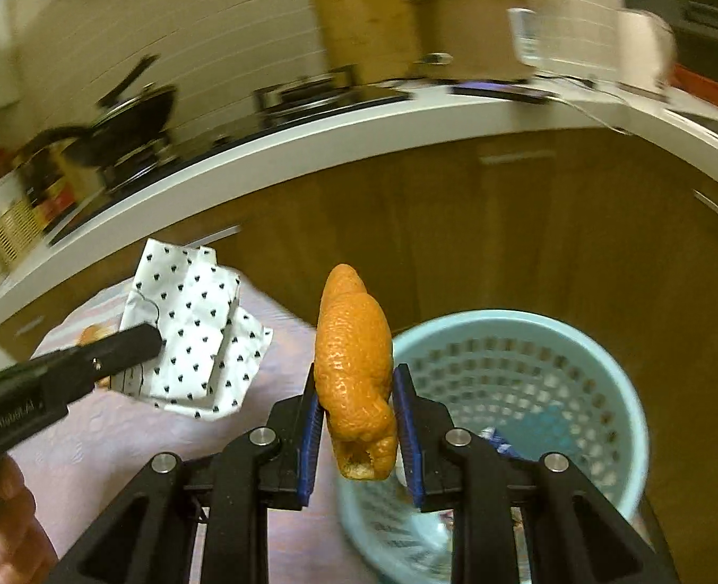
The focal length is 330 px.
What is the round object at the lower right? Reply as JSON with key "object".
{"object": "light blue plastic basket"}
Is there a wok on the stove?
Yes, a dark one.
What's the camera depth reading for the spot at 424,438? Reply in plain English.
The distance between the lens and the spot at 424,438 is 0.079 meters.
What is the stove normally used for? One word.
Cooking
